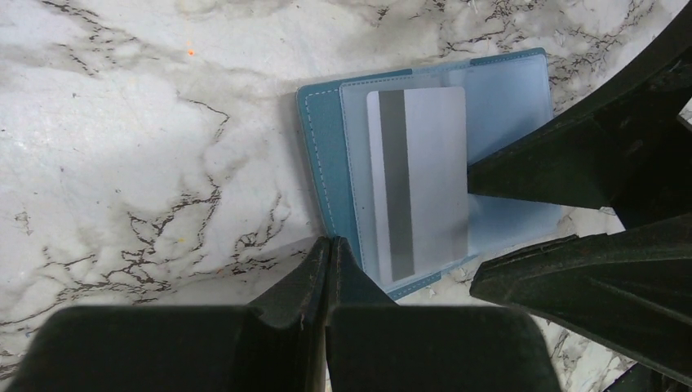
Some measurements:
**Question:** Please tell me the depth of the card holder at 322,156 as seen from the camera. Use meters.
**Answer:** 0.143 m

**Question:** I need the actual distance from the card holder at 322,156 to the surface at 649,314, not the on-screen one. Use meters.
**Answer:** 0.129 m

**Question:** How much distance lies between the surface at 225,202 and the surface at 577,271, point to point? Use meters.
**Answer:** 0.124 m

**Question:** How far off is the surface at 577,271 from whoever took this picture? Use meters.
**Answer:** 0.114 m

**Question:** Of the surface at 225,202 and the surface at 385,122, is the latter farther from the camera?
**Answer:** yes

**Question:** Does the camera see the surface at 606,351 at a greater distance than the surface at 649,314?
**Answer:** yes

**Question:** Between the surface at 606,351 and the surface at 512,196, what's the distance? Use meters.
**Answer:** 0.207 m

